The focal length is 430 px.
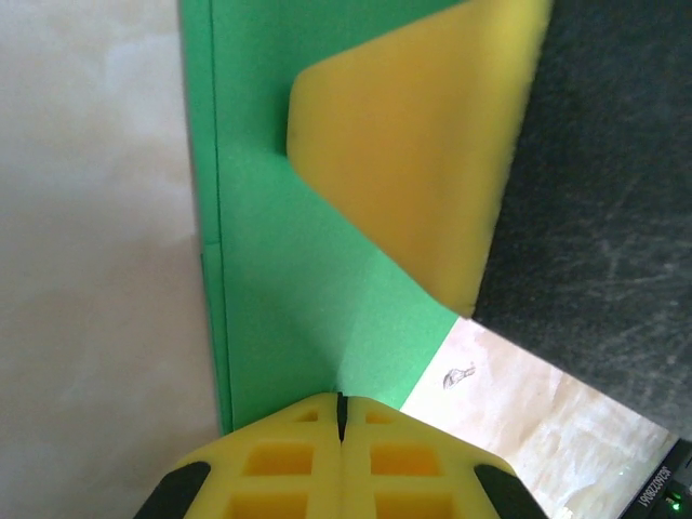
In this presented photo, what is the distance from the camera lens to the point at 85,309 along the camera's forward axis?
0.200 feet

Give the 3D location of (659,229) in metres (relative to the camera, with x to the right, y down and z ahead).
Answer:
(0.027, -0.003, 0.036)

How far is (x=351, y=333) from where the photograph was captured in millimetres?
93

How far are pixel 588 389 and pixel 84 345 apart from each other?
0.202 metres

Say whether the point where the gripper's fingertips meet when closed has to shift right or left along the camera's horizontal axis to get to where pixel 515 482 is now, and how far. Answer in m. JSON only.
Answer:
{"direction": "right", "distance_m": 0.024}

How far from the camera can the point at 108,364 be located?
0.212 feet

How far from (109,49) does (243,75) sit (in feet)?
0.060

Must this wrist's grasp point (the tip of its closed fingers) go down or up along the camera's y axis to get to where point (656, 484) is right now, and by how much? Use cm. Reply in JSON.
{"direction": "down", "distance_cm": 13.1}

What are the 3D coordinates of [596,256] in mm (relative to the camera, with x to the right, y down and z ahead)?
(24, -1, 40)

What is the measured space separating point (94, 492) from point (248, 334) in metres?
0.035

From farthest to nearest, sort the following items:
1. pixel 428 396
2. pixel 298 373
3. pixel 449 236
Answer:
pixel 428 396, pixel 298 373, pixel 449 236

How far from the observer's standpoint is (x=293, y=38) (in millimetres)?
68

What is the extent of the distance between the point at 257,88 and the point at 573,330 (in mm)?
56

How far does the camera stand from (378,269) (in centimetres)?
9.3

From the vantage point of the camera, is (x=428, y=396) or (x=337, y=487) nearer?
(x=337, y=487)

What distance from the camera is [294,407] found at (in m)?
0.084

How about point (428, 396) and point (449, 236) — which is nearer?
point (449, 236)

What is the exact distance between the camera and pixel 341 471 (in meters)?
0.062

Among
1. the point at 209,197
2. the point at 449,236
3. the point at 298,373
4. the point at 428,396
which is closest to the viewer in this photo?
the point at 449,236

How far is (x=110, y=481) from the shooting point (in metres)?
0.070

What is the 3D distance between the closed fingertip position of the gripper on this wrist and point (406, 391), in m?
0.023

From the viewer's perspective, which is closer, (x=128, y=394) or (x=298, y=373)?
(x=128, y=394)

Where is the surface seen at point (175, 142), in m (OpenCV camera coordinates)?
(-0.024, -0.018, 0.062)

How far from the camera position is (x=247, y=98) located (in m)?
0.066

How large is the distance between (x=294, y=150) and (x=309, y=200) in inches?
0.47

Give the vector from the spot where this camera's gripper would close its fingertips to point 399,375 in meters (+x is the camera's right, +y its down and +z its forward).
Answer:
(0.014, -0.006, 0.013)
